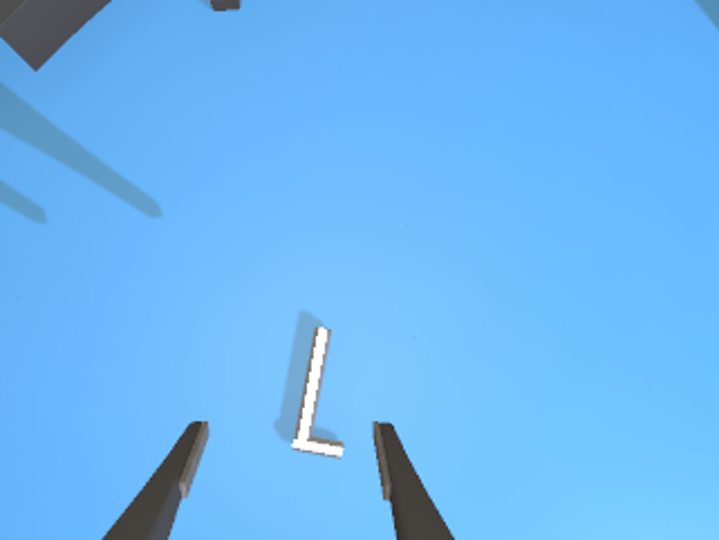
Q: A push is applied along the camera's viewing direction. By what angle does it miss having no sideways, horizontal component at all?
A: 10 degrees
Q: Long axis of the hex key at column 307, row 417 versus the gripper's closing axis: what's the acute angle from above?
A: 79 degrees
